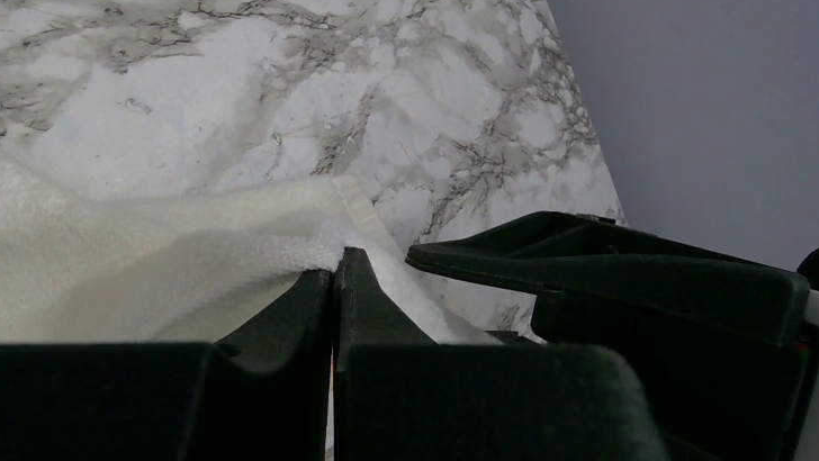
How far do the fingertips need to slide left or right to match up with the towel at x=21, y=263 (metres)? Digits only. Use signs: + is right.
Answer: -0.12
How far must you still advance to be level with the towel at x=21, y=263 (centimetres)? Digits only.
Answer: 2
